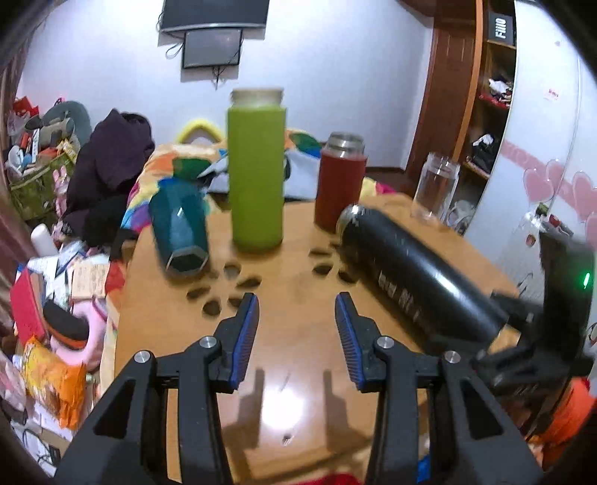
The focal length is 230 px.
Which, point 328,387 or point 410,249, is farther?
point 410,249

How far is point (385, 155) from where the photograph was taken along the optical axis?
7.554 ft

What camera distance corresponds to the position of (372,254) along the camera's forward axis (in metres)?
0.220

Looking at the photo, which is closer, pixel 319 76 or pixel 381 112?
pixel 319 76

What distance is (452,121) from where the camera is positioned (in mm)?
1669

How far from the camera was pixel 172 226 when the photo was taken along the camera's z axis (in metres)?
0.207

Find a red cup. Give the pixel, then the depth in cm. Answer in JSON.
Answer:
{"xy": [341, 183], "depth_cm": 27.9}

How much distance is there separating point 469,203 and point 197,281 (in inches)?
76.76

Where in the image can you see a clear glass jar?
(435, 187)

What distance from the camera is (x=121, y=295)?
339mm

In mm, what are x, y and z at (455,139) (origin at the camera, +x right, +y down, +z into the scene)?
(1543, -1005, 1706)

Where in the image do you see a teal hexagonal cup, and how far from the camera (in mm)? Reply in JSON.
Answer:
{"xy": [179, 231], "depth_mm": 207}

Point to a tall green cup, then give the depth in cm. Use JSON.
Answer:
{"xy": [256, 172], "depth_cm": 22.1}

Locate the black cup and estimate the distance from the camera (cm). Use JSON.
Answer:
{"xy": [422, 276], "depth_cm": 17.7}

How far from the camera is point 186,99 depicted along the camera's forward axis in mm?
1264

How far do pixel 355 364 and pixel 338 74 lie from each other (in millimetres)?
2100

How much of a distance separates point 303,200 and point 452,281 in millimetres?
382

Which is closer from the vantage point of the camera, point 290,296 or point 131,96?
point 290,296

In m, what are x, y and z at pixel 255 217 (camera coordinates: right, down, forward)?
(-0.048, -0.026, 0.249)

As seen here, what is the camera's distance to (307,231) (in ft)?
1.037

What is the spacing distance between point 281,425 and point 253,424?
19 millimetres

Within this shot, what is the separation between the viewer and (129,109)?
3.579ft
